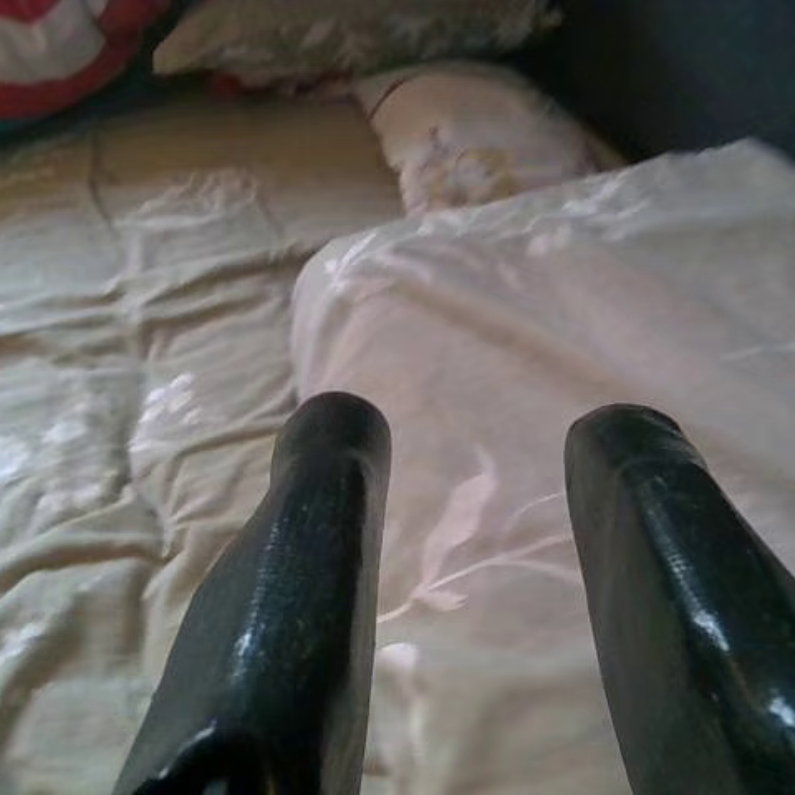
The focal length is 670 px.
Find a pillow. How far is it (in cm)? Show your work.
Pixel: (269, 42)
Edges: (163, 43), (520, 43)
Apparent size = 520 - 163 = 357 px
Actual size ≈ 39.2 cm
Depth = focal length × actual size / apparent size = 670 × 39.2 / 357 = 73.6 cm
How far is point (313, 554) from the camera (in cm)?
6.2
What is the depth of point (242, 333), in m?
0.54
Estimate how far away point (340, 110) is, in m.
0.76
